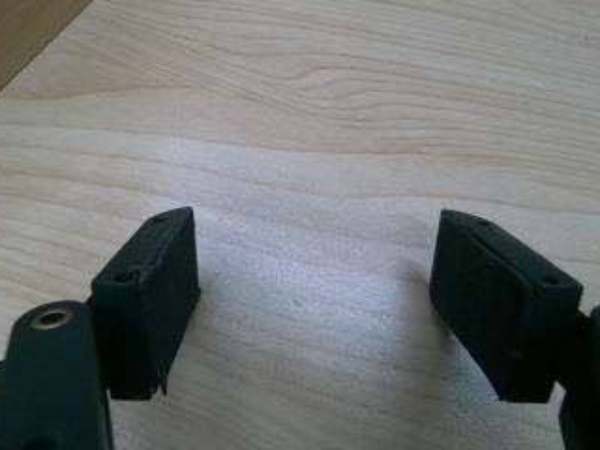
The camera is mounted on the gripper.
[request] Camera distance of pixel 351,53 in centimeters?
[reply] 15.3
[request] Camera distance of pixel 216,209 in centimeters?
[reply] 11.7
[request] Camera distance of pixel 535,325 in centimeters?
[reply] 6.5
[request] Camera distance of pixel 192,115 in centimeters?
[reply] 13.5
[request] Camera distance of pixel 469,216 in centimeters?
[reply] 8.8
